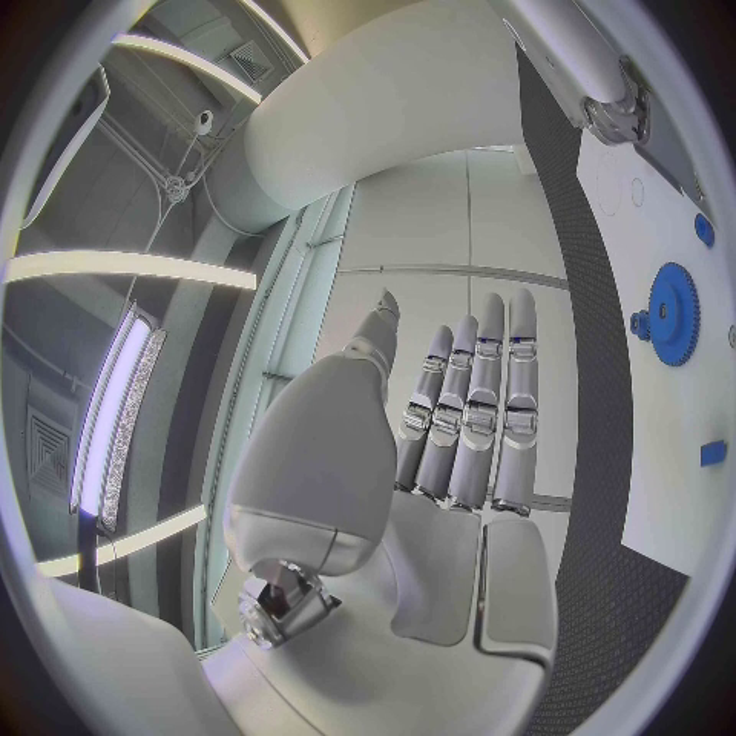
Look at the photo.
Give the depth of the spot at pixel [364, 301] relative to the camera.
~118.0cm.
Along the viewing direction, how far away is the spot at pixel [427, 295]?
~102.9cm.
What's the depth to the spot at pixel [270, 180]?
~118.8cm.
Estimate how far from the lens the spot at pixel [269, 221] is.
~160.1cm.
Distance of the spot at pixel [450, 201] relative to the spot at pixel [215, 436]?
~221.9cm.
What's the distance to the spot at pixel [439, 272] from the camera position?
~102.2cm.
Let me know the depth of the spot at pixel [450, 201].
~107.2cm.
Depth reading at the spot at pixel [215, 436]?
~142.2cm.
